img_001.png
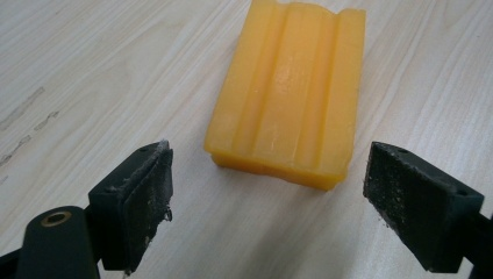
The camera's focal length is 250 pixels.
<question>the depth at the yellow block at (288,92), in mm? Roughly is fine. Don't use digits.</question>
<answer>One hundred thirty-one millimetres</answer>
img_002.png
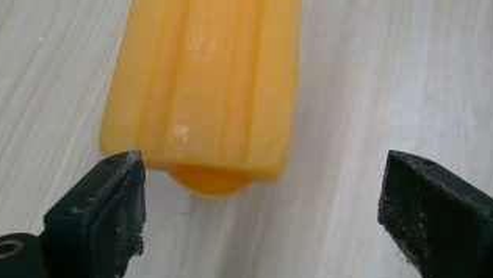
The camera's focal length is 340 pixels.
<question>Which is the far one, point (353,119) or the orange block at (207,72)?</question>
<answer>Point (353,119)</answer>
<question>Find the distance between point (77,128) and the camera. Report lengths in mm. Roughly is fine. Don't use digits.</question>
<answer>Two hundred sixteen millimetres</answer>
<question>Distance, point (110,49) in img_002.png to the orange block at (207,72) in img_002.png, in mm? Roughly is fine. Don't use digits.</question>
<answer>One hundred thirty-seven millimetres</answer>
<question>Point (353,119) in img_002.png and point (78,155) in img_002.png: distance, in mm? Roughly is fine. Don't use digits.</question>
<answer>One hundred seventy-four millimetres</answer>
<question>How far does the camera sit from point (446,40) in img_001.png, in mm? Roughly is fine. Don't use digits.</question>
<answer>One hundred seventy-three millimetres</answer>
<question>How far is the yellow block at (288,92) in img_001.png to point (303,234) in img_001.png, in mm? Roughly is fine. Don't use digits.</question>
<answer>Seventy-five millimetres</answer>
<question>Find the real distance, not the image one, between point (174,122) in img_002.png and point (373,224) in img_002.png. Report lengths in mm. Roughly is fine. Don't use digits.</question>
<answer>One hundred thirty-two millimetres</answer>
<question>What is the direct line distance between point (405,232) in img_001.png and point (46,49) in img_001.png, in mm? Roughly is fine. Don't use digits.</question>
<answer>Two hundred sixty millimetres</answer>
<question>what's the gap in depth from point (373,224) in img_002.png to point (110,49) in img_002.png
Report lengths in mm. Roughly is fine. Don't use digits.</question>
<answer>Forty-one millimetres</answer>
